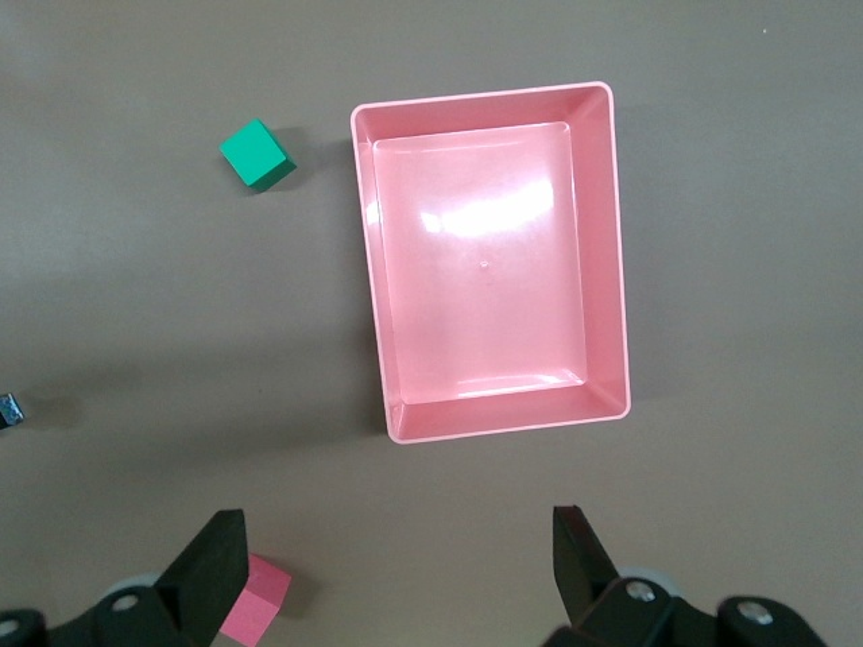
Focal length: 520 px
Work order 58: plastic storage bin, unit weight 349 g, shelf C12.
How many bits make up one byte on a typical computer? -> Eight bits
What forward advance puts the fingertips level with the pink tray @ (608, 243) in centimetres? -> The axial distance from the jaws to the pink tray @ (608, 243) is 36.1 centimetres.
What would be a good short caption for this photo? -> An overhead view of an empty pink tray and a few small blocks on a grey surface, with dark gripper fingers at the bottom.
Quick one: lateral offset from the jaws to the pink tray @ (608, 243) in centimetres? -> Measured left/right from the fingertips, the pink tray @ (608, 243) sits 18.6 centimetres right.
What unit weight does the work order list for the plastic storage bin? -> The work order lists a unit weight of 349 g.
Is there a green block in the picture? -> Yes, there is.
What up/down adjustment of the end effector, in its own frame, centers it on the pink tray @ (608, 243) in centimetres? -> For the arm to point straight at the pink tray @ (608, 243), its up/down shift in the gripper's own frame is 10.0 centimetres up.
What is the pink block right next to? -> The pink block is right next to the dark gripper finger on the left.
